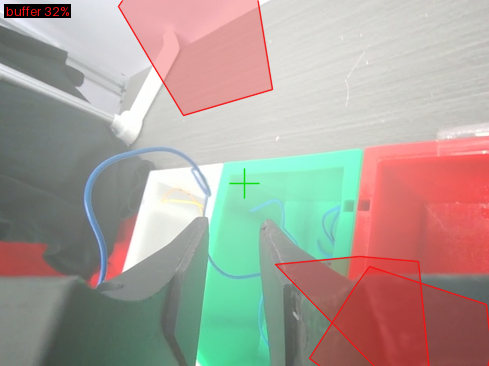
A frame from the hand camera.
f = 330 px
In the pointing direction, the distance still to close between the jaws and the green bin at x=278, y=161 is 8.2 cm.
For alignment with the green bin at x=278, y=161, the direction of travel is right.
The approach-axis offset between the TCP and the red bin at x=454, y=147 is 3.2 cm.
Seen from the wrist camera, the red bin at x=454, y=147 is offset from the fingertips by 10.6 cm to the right.
